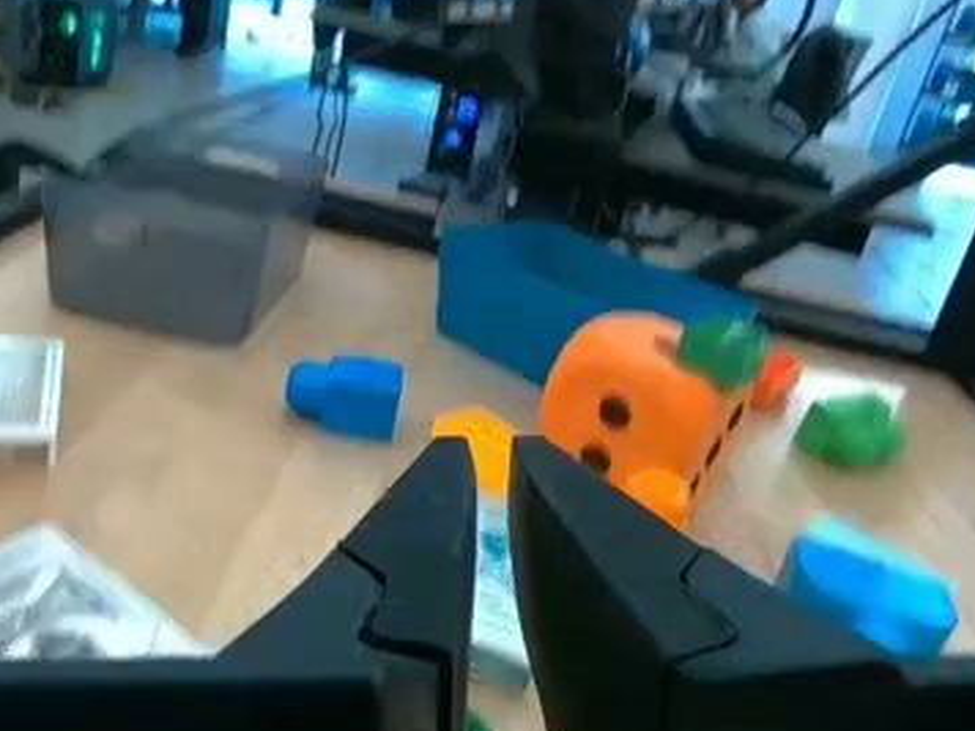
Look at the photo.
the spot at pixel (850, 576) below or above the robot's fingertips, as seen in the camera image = below
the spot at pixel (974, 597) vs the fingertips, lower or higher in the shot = lower
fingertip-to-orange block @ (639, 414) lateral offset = right: 10 centimeters
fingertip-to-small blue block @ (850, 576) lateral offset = right: 18 centimeters
